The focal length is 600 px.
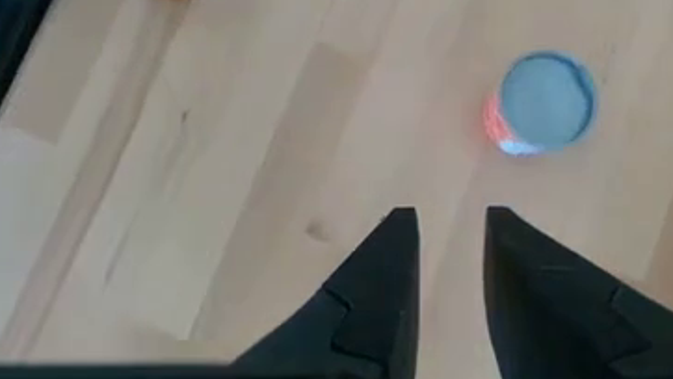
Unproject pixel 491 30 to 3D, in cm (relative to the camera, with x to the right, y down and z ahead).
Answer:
(11.6, -11.8, 42.7)

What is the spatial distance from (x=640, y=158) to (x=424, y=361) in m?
0.214

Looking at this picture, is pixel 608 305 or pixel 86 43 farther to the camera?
pixel 86 43

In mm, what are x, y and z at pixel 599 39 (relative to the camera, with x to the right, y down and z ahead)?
(197, -112, 423)

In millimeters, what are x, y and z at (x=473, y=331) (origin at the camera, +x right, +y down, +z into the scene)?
(97, 99, 422)

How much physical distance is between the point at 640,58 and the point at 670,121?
5.2 cm

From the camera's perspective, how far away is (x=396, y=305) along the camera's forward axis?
70 millimetres

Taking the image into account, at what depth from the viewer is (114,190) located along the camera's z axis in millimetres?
438

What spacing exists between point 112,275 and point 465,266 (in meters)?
0.249

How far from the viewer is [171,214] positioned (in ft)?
1.428

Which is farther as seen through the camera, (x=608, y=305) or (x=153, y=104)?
(x=153, y=104)

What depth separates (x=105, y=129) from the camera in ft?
1.444

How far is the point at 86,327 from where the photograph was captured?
437 millimetres

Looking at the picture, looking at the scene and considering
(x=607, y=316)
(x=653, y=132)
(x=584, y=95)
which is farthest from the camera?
(x=653, y=132)

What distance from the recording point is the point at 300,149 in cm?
43.2

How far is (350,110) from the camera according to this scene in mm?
431

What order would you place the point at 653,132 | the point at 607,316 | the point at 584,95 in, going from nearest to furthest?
1. the point at 607,316
2. the point at 584,95
3. the point at 653,132

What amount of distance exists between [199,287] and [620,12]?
368 mm

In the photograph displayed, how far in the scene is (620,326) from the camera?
0.205 ft

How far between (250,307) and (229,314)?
0.015 metres

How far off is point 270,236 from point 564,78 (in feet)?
0.749

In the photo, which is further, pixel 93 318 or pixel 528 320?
pixel 93 318

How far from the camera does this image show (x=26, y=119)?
44.4 cm
